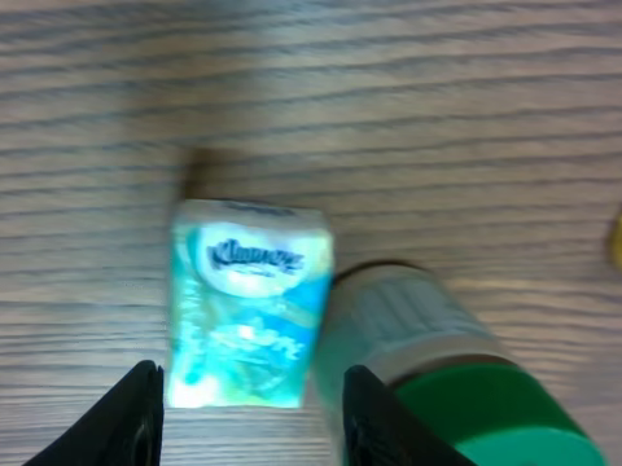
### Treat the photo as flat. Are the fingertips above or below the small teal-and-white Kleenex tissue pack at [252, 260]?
Below

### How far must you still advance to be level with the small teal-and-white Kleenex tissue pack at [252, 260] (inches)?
Approximately 1.6 inches

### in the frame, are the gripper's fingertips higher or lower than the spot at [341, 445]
Higher

